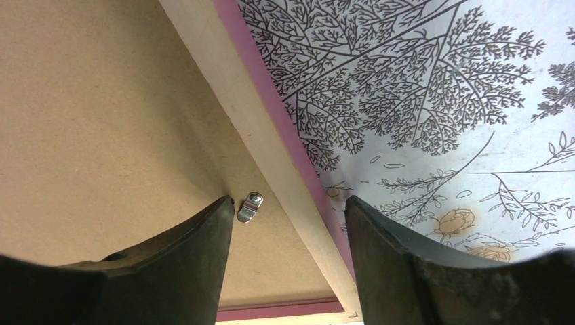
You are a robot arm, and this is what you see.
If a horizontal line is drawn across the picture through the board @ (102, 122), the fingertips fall below it.
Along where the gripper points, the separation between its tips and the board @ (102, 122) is 0.6 inches.
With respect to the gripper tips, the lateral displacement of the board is 3.2 inches left.
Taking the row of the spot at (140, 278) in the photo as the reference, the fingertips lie above it.
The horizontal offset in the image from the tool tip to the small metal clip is 0.8 inches left.
